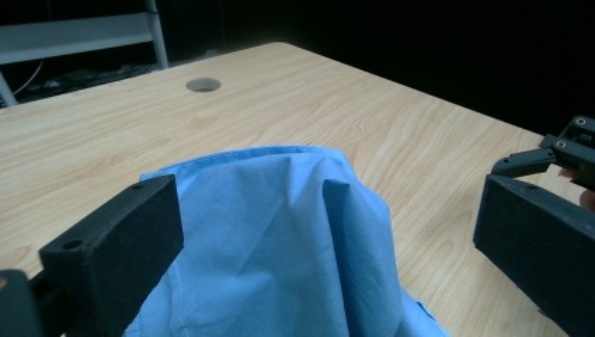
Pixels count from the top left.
* **farther target (the surface at (265, 54), the surface at (365, 230)):** surface at (265, 54)
* **spatial distance the surface at (322, 176) to the blue shirt located at (281, 232) (inches):** 1.5
* **range to the blue shirt located at (281, 232) (inches):** 5.8
* **the surface at (441, 139)/the surface at (138, 61) farther from lens:** surface at (138, 61)
